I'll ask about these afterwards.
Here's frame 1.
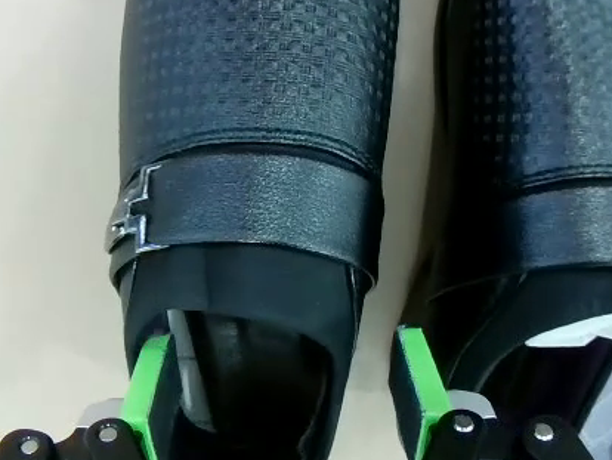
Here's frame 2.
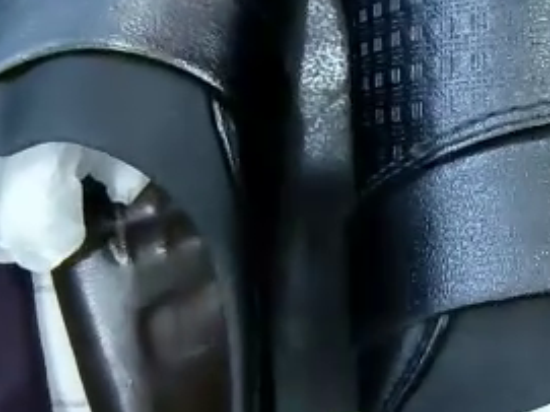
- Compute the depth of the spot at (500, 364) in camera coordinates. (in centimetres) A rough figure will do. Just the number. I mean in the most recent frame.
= 10
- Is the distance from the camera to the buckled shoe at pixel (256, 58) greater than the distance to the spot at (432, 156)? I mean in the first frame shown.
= nope
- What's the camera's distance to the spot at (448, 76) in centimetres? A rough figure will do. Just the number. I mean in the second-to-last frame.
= 18
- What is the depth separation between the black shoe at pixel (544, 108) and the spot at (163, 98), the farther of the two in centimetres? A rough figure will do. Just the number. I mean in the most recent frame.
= 2
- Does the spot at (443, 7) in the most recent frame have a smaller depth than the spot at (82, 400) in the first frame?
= yep
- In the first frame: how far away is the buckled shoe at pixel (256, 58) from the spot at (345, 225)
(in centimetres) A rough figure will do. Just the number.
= 5
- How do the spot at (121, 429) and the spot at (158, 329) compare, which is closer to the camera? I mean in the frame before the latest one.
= spot at (121, 429)
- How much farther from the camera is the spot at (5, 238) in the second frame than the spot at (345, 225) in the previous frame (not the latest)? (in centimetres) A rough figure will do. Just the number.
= 3
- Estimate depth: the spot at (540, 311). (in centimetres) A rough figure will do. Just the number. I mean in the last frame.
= 10
